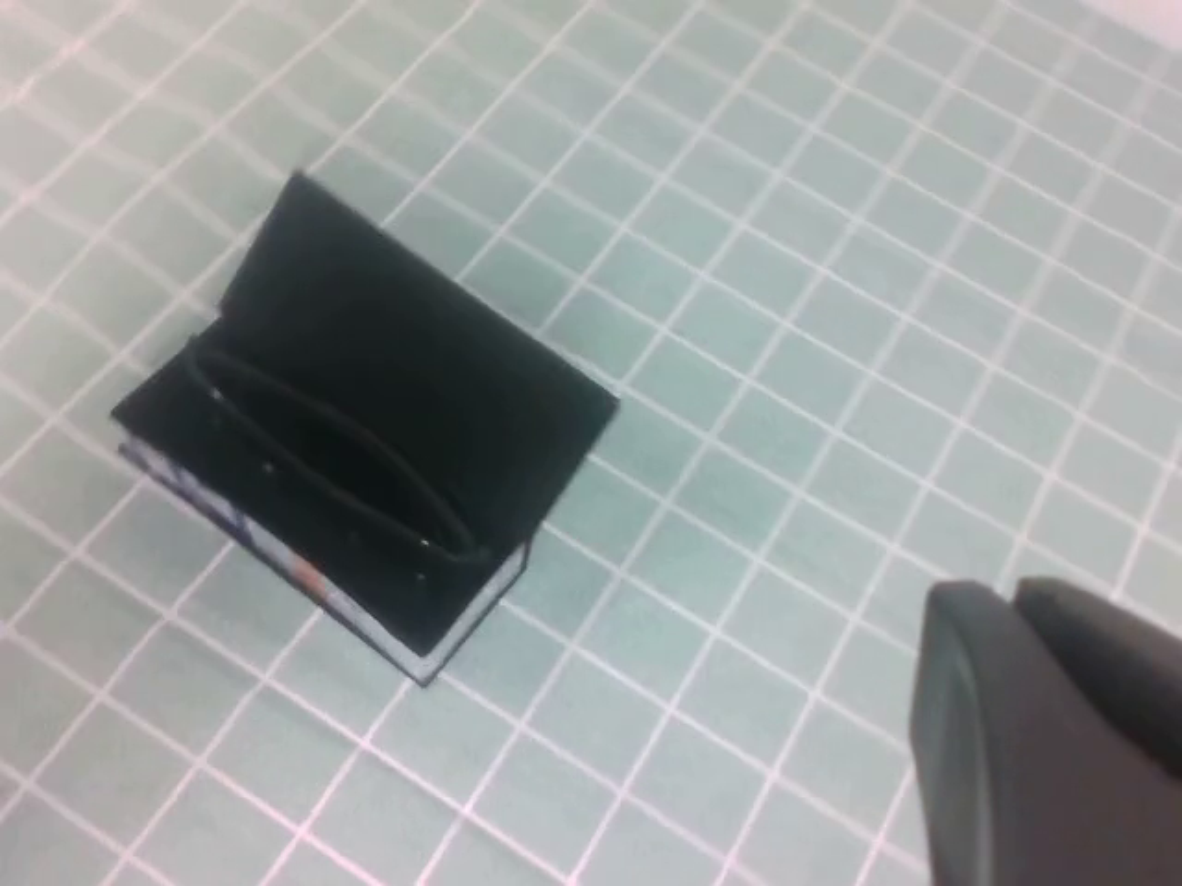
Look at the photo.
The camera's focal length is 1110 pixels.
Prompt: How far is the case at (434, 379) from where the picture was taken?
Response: approx. 0.442 meters

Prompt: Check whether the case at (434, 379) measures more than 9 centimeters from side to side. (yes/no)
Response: yes

